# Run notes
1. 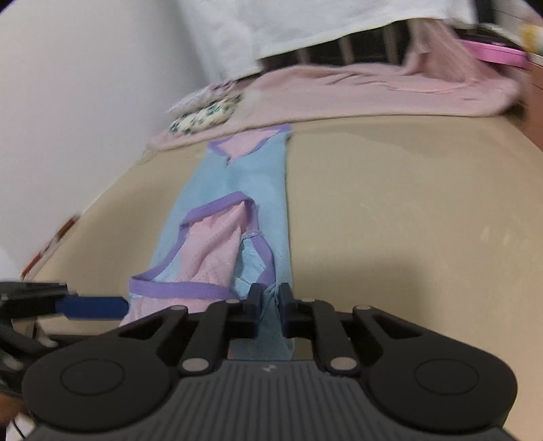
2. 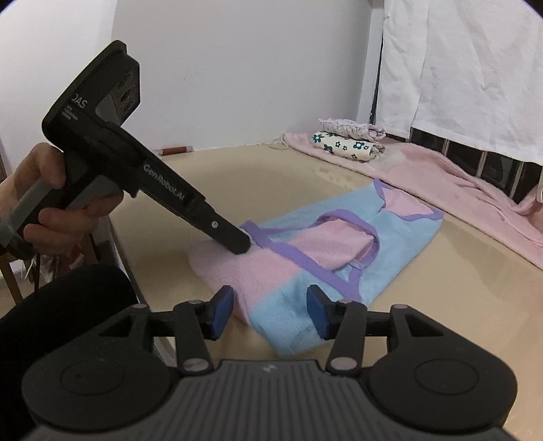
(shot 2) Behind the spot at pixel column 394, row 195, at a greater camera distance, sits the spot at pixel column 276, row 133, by 29.6 centimeters.
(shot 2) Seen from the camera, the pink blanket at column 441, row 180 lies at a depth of 52.2 centimeters.
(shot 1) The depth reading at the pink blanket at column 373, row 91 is 47.0 centimeters.
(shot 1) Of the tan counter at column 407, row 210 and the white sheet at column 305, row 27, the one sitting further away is the white sheet.
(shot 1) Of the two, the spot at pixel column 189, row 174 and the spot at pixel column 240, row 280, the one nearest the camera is the spot at pixel column 240, row 280.
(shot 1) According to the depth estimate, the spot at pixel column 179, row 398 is 4.3 centimeters from the camera.
